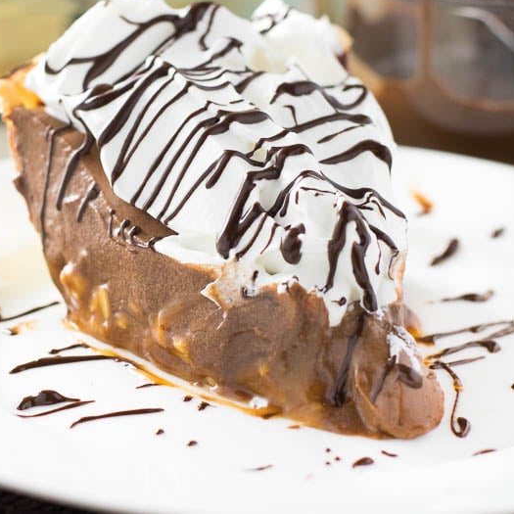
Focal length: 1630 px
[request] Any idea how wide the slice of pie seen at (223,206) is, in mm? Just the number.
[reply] 72
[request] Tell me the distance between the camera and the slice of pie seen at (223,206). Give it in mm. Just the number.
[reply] 305
